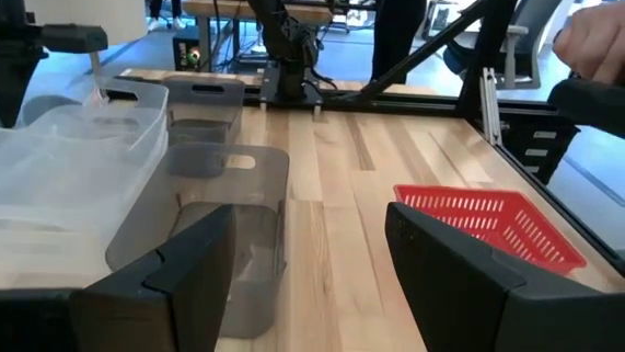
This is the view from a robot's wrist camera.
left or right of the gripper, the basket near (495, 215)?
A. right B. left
A
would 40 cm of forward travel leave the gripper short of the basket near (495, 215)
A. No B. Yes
A
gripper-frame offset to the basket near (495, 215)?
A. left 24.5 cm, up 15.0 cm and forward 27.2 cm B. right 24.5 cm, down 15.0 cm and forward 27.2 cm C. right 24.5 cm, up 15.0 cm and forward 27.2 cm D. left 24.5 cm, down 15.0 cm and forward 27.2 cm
B
